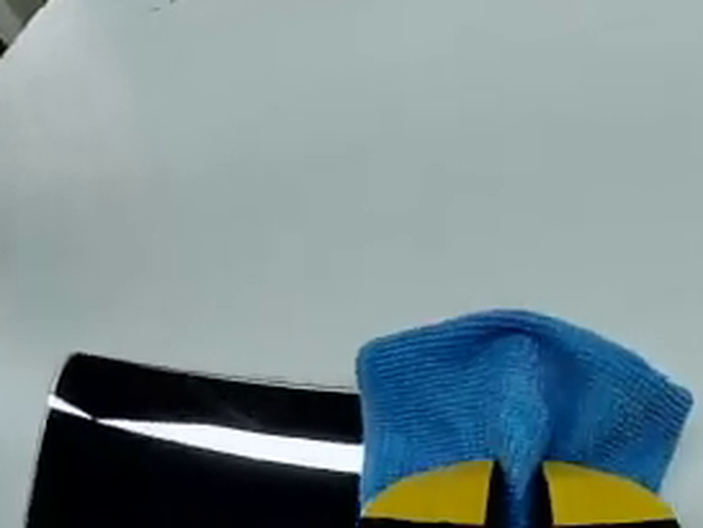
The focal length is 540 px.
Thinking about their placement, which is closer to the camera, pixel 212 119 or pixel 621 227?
pixel 621 227

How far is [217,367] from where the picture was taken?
211 millimetres

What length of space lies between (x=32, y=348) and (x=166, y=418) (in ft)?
0.438

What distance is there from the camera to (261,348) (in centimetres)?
20.8

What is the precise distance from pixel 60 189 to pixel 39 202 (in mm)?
25

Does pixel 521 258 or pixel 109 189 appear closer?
pixel 521 258

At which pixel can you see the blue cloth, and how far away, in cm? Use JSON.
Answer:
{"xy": [518, 400], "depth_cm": 11.2}

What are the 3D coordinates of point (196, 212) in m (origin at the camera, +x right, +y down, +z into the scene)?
(-0.079, -0.024, 0.266)

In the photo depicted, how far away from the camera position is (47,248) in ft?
1.045

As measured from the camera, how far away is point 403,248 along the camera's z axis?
205 mm

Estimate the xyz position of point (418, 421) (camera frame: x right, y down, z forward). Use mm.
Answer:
(15, 39, 130)

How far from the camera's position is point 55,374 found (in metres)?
0.253

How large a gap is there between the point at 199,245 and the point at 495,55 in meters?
0.169

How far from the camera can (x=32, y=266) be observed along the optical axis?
1.039ft

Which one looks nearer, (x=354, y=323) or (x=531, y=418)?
(x=531, y=418)

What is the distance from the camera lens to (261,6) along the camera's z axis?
1.208 ft

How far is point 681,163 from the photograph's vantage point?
17.4cm
